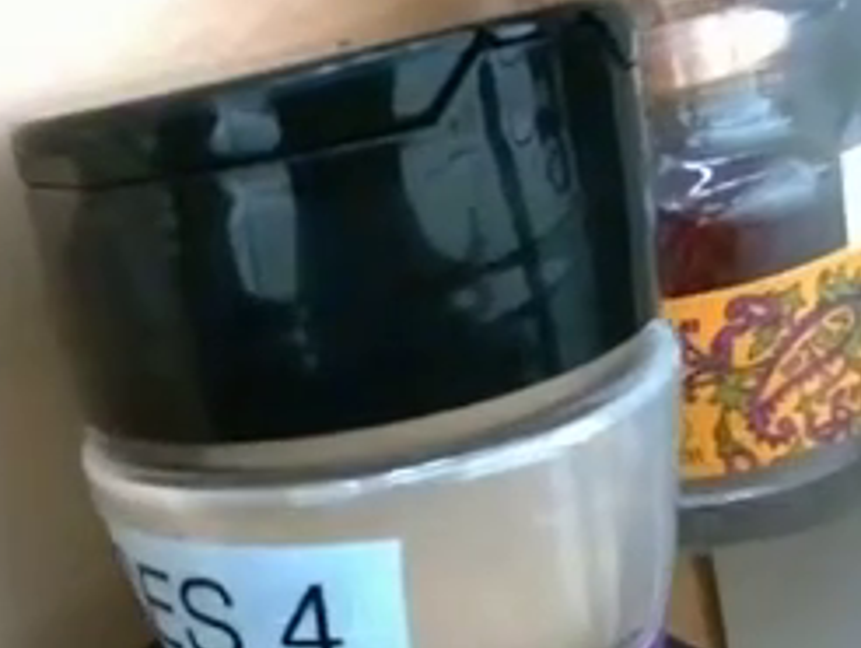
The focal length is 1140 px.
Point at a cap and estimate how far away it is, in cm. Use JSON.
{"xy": [344, 246], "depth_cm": 6.1}
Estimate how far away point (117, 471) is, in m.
0.07
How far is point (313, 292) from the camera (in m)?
0.06
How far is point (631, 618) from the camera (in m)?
0.07
